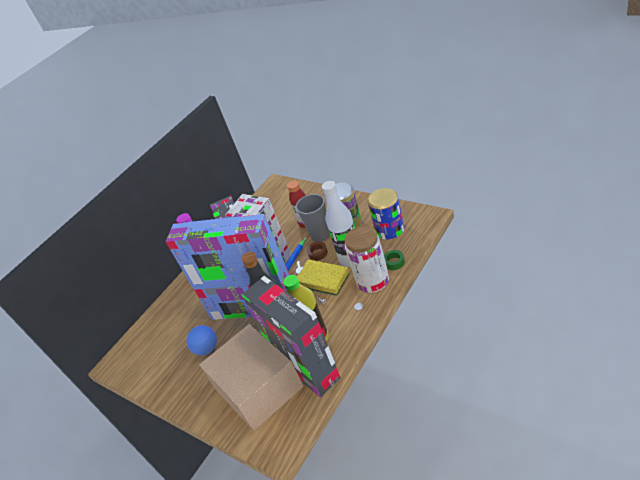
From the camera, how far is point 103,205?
1.468 meters

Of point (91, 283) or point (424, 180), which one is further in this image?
point (424, 180)

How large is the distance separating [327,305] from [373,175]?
1.657 meters

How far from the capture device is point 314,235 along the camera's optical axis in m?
1.499

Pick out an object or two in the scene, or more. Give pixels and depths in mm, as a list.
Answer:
- sponge (323, 277): 1389 mm

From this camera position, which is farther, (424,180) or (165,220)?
(424,180)

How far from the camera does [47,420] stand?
2322mm

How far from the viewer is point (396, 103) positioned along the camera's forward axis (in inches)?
131.84

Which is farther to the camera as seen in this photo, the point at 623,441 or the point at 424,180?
the point at 424,180

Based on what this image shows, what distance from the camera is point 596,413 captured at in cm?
180.6

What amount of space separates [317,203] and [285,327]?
0.511m

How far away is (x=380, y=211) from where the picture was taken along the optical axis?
1.395 meters

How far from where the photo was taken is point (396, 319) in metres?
2.253

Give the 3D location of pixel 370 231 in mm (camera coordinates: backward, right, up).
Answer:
(-1281, 109, 18)

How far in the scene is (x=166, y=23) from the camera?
5.226 meters

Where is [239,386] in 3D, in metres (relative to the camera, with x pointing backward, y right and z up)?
(-1.141, -0.155, -0.282)

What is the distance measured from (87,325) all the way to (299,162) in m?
1.841

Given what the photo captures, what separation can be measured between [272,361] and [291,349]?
0.072 metres
